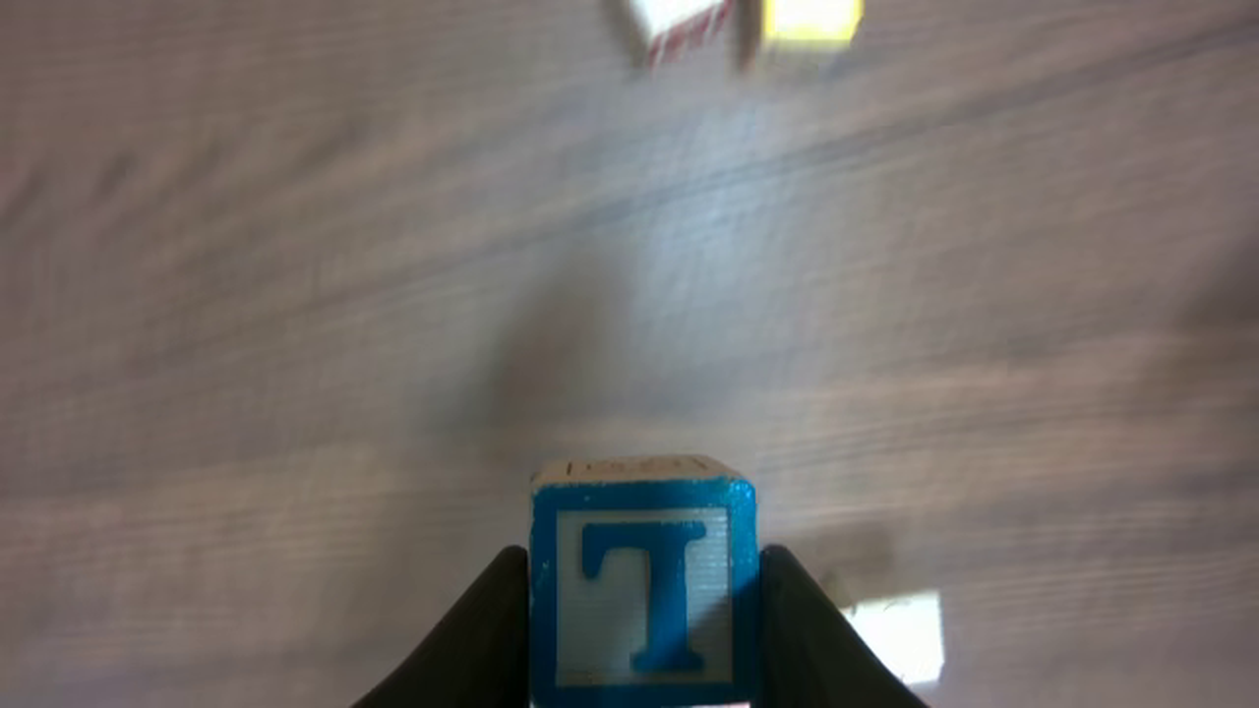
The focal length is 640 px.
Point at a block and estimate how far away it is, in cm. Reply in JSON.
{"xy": [644, 561], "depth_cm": 8.2}
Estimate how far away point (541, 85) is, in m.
0.228
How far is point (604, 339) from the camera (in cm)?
23.9
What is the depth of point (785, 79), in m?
0.231
